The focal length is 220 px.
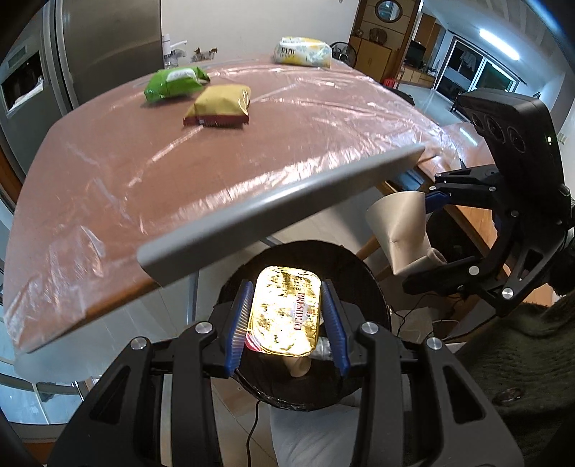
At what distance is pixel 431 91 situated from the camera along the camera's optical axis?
396.9 cm

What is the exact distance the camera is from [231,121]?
0.20 m

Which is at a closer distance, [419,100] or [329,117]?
[329,117]

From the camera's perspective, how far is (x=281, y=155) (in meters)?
0.18

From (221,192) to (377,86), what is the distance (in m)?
0.44

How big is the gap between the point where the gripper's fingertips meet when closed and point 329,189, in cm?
7.9

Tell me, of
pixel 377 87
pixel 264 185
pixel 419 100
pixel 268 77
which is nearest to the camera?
pixel 264 185

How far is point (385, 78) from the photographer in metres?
2.66

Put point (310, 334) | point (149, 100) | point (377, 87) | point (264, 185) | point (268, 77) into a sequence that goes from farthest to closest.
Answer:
point (377, 87) → point (268, 77) → point (149, 100) → point (264, 185) → point (310, 334)

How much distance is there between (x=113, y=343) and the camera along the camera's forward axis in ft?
2.10

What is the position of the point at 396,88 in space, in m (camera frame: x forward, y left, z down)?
(2.975, -2.015, -2.674)

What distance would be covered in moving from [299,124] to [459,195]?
0.18 m

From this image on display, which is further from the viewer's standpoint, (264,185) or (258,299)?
(264,185)

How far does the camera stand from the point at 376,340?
0.07 m

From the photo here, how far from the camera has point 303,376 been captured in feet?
0.79

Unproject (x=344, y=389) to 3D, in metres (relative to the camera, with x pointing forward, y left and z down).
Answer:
(0.222, -0.075, 0.194)

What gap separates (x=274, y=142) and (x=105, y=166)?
17.1 centimetres

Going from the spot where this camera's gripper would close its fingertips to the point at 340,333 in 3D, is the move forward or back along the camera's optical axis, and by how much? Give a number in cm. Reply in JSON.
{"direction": "back", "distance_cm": 5.4}

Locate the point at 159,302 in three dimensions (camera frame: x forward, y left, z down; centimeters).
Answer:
(83.9, 55.9, 29.6)

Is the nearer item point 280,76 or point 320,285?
point 320,285

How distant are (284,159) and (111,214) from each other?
0.490 feet

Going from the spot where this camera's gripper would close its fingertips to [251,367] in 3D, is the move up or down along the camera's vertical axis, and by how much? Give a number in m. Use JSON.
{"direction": "down", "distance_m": 0.126}

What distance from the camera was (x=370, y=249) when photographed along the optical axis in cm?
82.2

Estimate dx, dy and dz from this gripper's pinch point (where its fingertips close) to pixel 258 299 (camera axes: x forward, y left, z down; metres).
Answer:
(-0.022, 0.013, -0.003)

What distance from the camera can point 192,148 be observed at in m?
0.18

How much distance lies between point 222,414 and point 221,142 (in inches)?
33.07
